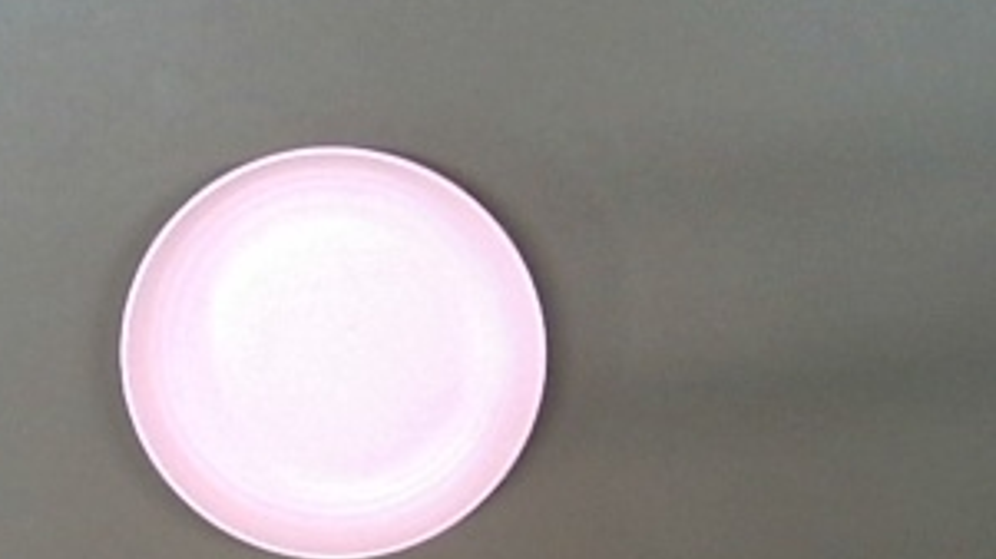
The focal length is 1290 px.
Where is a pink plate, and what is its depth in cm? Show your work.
Location: (332, 319)
Edges: (124, 353), (544, 353)
Size in the image = 544 - 124 = 420 px
True size ≈ 19.7 cm
Distance = focal length * true size / size in the image = 1290 * 19.7 / 420 = 60.5 cm
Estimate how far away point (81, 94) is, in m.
0.590
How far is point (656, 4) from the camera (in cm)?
57.4
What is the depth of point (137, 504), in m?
0.651
